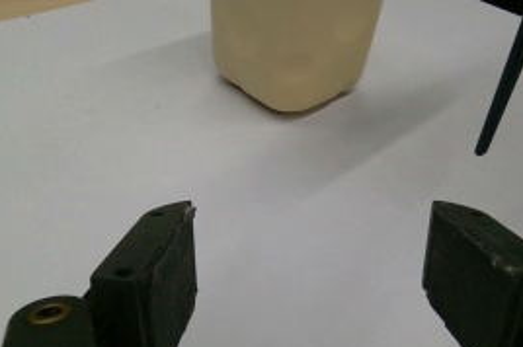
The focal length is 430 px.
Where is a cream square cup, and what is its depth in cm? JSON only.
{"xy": [295, 49], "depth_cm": 23.3}
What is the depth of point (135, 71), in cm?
29.2
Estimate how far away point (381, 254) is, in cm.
20.4
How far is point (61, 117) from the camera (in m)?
0.249
